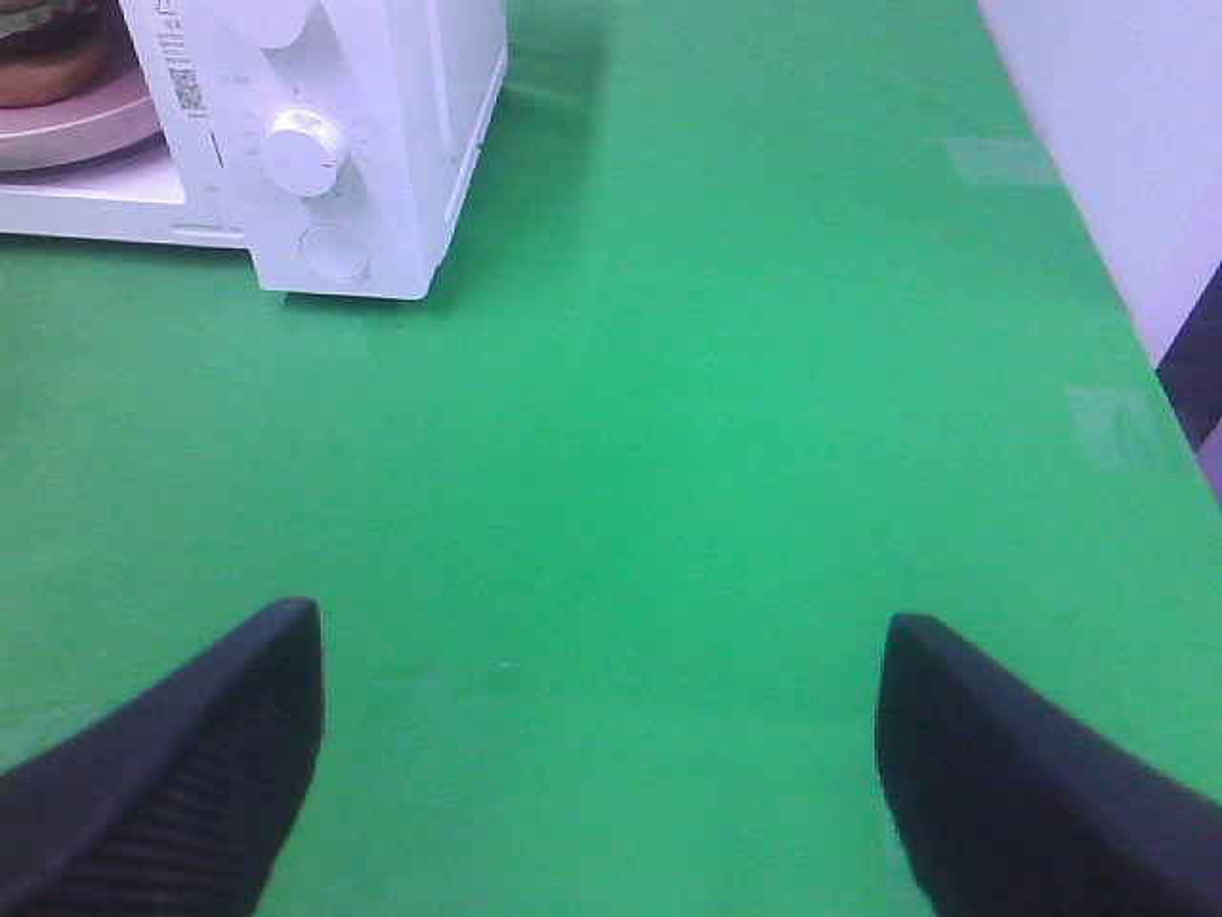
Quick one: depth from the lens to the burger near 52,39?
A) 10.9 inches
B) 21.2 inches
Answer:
B
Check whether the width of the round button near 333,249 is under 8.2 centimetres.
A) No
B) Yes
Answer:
B
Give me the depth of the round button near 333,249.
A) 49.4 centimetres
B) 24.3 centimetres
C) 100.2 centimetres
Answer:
A
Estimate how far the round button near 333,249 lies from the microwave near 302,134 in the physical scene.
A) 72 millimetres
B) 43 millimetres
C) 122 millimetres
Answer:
A
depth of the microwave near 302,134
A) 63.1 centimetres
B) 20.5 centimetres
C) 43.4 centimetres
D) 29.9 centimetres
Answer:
C
